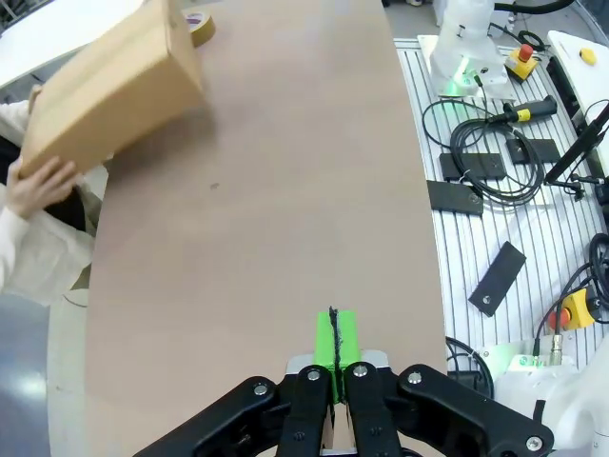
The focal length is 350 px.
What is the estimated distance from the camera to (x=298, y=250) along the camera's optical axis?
52.3 cm

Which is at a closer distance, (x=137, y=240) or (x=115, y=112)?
(x=115, y=112)

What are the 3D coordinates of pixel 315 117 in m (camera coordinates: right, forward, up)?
(0.021, 0.601, 0.209)

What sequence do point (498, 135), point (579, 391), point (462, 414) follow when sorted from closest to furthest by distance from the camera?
point (462, 414)
point (579, 391)
point (498, 135)

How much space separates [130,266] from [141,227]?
0.072 metres

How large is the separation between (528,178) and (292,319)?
0.621m

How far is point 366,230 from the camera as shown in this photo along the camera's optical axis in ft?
1.712

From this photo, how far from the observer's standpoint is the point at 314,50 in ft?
2.169

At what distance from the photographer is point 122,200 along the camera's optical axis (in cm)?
58.9

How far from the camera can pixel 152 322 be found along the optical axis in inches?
20.03

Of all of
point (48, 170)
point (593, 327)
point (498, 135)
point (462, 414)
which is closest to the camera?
point (462, 414)

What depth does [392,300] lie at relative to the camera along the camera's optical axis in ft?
1.589

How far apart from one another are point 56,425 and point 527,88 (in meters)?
2.420

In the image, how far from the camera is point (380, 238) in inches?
20.31

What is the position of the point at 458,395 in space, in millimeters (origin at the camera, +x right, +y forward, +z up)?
(45, 87, -48)

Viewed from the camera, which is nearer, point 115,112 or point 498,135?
point 115,112

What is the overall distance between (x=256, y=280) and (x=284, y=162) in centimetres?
20.4

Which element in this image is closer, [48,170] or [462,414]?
[462,414]

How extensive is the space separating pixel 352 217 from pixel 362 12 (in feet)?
1.738

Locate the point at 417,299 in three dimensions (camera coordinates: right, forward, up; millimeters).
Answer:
(166, 481, -97)

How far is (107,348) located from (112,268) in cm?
14.2

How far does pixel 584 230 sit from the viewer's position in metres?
0.619

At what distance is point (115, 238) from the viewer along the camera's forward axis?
1.852 ft
